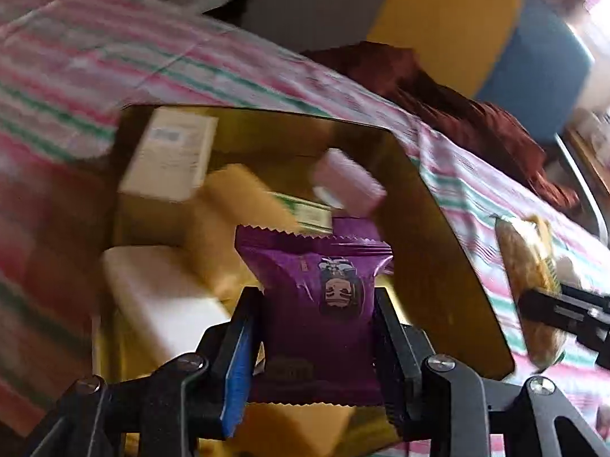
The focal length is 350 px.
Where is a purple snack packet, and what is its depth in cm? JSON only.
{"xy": [319, 307], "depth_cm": 10.2}
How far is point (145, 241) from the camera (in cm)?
22.7
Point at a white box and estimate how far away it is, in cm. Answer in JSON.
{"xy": [169, 160], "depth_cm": 22.7}
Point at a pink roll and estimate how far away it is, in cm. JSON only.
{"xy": [347, 182], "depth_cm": 31.0}
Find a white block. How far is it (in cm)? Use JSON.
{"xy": [158, 301], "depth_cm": 17.2}
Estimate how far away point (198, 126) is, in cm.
25.9
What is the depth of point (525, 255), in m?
0.19
